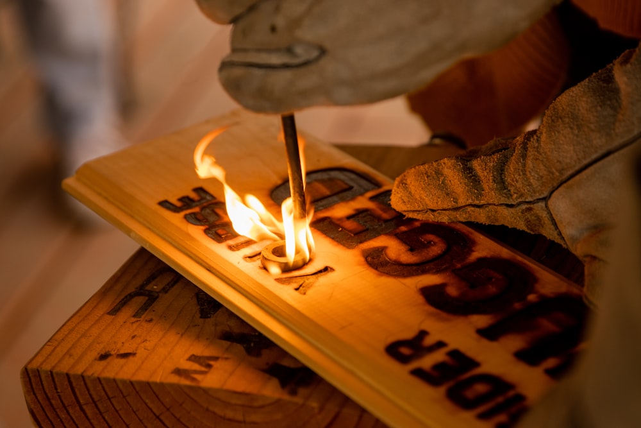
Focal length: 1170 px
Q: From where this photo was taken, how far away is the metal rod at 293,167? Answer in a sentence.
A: Its depth is about 33.0 inches.
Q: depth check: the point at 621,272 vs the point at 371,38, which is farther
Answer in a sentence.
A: The point at 371,38 lies farther out.
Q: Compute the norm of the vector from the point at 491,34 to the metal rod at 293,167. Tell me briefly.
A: Around 6.9 inches, point to point.
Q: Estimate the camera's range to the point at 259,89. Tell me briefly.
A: Close to 30.0 inches.
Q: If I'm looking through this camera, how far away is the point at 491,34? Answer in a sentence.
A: The camera is 29.6 inches from the point at 491,34.
